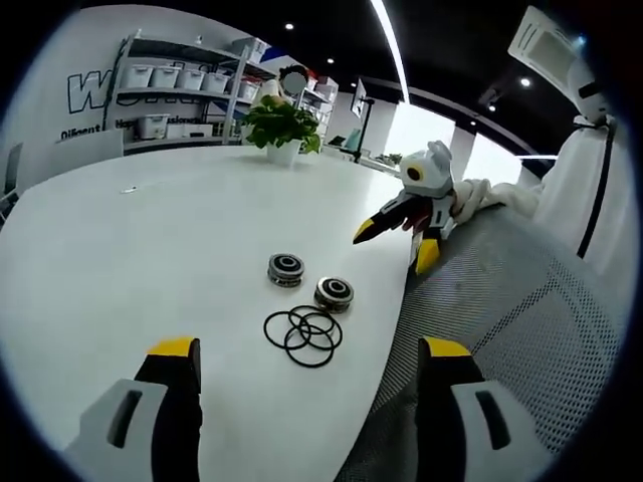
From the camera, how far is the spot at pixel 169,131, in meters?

approx. 1.710 m

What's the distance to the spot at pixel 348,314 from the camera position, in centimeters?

approx. 22.0 cm

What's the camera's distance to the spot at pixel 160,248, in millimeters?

approx. 230 mm

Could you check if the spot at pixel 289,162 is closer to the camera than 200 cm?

yes

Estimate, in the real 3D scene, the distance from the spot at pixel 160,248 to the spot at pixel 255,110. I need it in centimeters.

approx. 80.3 cm

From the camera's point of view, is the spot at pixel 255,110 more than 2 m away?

no

